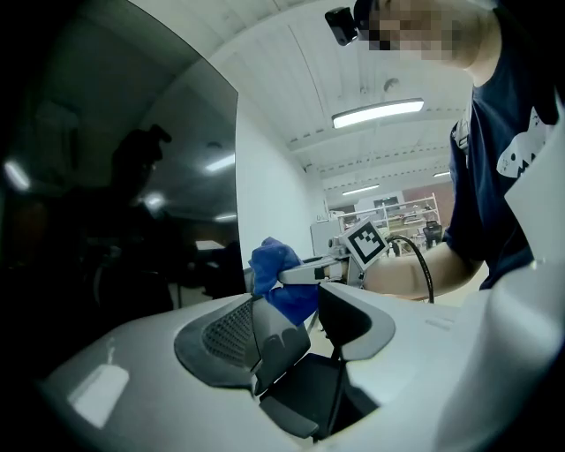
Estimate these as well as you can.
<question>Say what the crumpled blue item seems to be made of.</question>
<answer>Soft fabric</answer>
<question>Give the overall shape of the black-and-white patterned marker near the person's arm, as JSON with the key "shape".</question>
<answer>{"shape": "square"}</answer>
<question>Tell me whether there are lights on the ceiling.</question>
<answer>Yes, there are.</answer>
<question>Hey, which is nearer the camera, the cloth at (274, 265) or the surface at (392, 164)?</question>
<answer>the cloth at (274, 265)</answer>
<question>Figure out whether the surface at (266, 271) or the surface at (256, 219) is nearer the camera.</question>
<answer>the surface at (266, 271)</answer>
<question>In this picture, how far from the camera is the surface at (202, 159)? [mm] Roughly is fine.</question>
<answer>190 millimetres</answer>
<question>Of the surface at (278, 133) and the surface at (204, 116), which has the smaller depth?</question>
<answer>the surface at (204, 116)</answer>
